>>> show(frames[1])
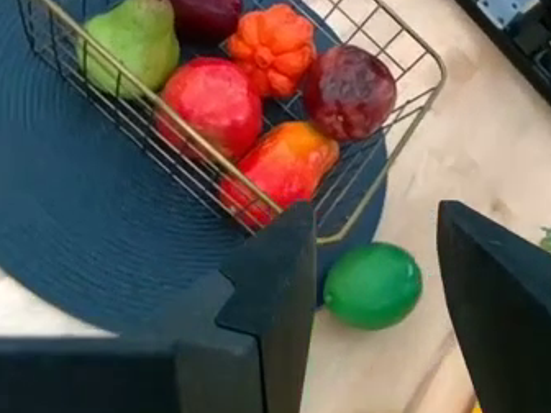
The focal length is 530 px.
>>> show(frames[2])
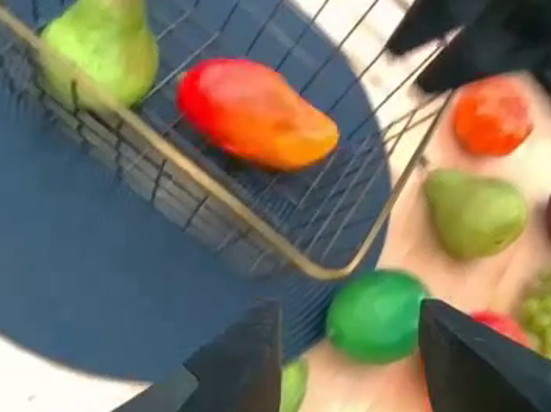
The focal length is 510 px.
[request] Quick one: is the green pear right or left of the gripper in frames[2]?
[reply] right
